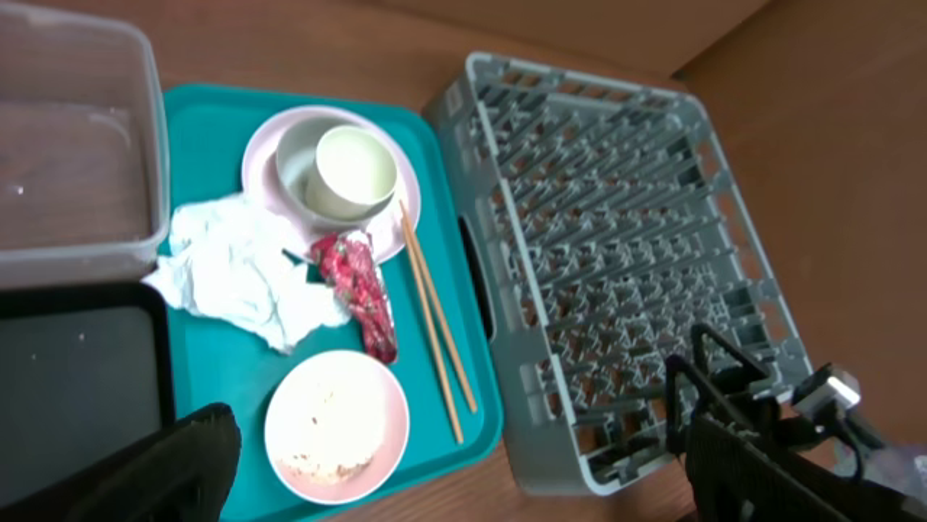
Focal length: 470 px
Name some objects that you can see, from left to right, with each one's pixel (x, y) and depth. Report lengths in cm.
- clear plastic bin: [84, 180]; 39.3 cm
- black tray: [86, 373]; 35.1 cm
- teal tray: [210, 128]; 46.0 cm
- crumpled white napkin: [228, 261]; 39.5 cm
- pink plate: [262, 183]; 45.6 cm
- red wrapper: [345, 263]; 44.3 cm
- white cup: [349, 174]; 41.7 cm
- pink bowl: [357, 366]; 42.4 cm
- gray plastic dish rack: [601, 219]; 70.1 cm

